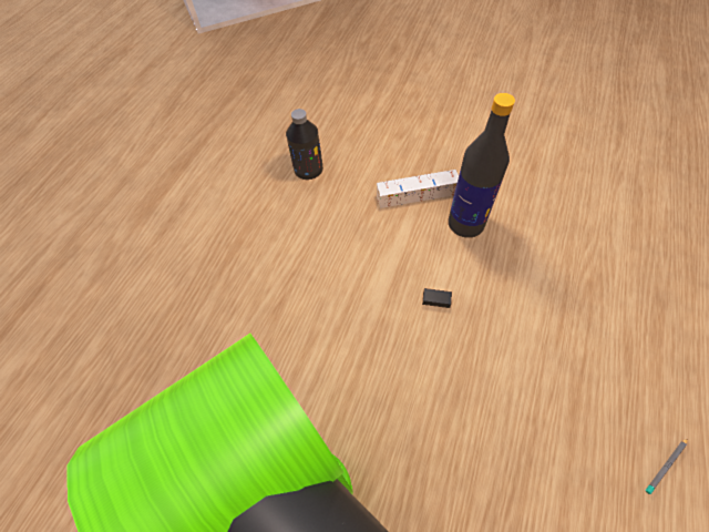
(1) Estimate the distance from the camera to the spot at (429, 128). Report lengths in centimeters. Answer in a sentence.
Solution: The spot at (429, 128) has a depth from the camera of 103.9 cm.
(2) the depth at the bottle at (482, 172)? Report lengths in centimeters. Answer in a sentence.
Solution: The bottle at (482, 172) is at a depth of 71.2 cm.
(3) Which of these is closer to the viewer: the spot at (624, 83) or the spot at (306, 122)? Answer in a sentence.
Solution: In this photo, of the spot at (624, 83) and the spot at (306, 122), the one closer to the camera is the spot at (306, 122).
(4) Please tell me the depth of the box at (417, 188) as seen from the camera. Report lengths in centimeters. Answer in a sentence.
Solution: The z-distance from the camera to the box at (417, 188) is 88.9 cm.
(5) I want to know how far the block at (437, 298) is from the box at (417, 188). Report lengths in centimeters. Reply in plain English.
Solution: Straight-line distance, the block at (437, 298) to the box at (417, 188): 24.3 cm.
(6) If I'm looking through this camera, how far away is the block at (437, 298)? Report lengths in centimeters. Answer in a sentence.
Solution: The distance from the camera to the block at (437, 298) is 78.5 cm.
